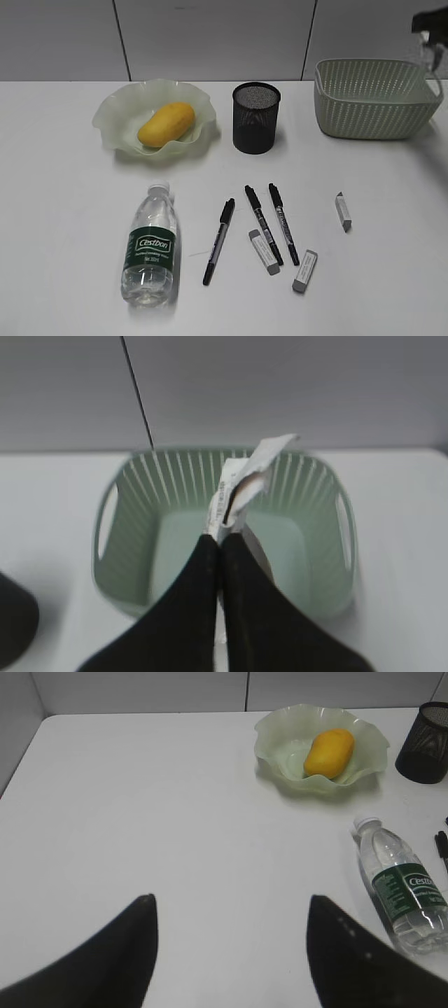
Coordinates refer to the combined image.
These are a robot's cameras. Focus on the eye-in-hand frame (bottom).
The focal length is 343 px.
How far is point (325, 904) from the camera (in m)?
0.11
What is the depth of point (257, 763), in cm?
58.6
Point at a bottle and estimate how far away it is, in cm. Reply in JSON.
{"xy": [402, 885], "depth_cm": 35.9}
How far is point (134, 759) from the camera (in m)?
0.58
